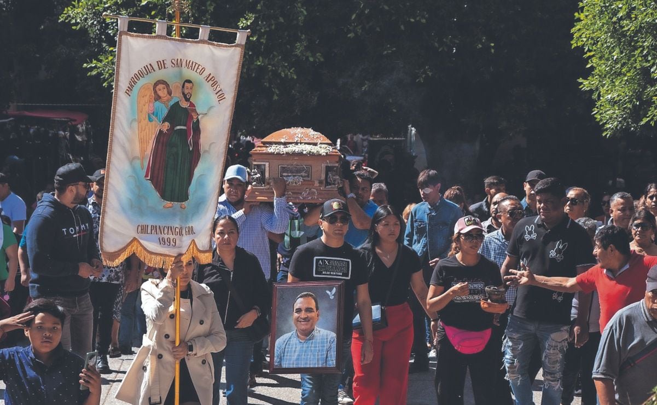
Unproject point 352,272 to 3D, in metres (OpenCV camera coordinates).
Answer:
(0.19, 0.54, 13.37)

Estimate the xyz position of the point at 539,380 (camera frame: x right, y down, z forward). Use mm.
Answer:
(2168, 1823, 17578)

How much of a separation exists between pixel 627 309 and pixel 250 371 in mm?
7074

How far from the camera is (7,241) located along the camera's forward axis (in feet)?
58.0

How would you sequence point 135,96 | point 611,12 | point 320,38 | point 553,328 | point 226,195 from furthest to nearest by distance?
1. point 320,38
2. point 611,12
3. point 226,195
4. point 553,328
5. point 135,96

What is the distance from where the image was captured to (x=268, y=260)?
16500 millimetres

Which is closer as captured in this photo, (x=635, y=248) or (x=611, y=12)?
(x=635, y=248)

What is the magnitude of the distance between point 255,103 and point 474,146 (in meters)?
6.32

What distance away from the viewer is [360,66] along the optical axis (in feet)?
98.3

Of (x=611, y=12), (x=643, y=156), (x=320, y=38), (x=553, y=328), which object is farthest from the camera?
(x=643, y=156)

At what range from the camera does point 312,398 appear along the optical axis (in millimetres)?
13062

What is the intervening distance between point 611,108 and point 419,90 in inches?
365

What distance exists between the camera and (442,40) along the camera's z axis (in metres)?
29.6

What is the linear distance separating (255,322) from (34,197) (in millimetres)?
21515

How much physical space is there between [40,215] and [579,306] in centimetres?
438

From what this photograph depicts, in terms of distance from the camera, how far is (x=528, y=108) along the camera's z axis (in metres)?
31.6

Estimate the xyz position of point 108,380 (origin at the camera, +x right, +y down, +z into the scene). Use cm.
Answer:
(-215, 173, 1672)

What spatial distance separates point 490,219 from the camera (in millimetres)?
17812

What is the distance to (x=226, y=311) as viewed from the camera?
43.1 feet

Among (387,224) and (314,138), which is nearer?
(387,224)

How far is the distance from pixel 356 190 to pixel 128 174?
23.6ft

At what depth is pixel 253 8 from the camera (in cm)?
2902

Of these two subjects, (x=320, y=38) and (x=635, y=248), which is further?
(x=320, y=38)
